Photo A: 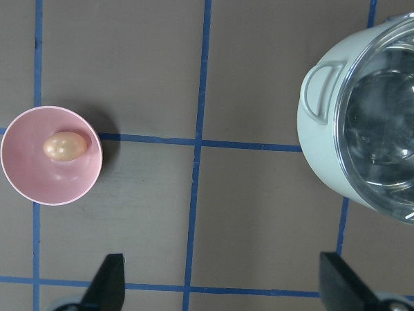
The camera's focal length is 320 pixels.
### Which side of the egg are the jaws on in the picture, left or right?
Right

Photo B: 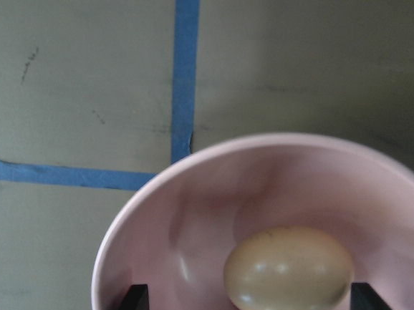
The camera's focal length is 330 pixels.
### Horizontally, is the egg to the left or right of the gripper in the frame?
Right

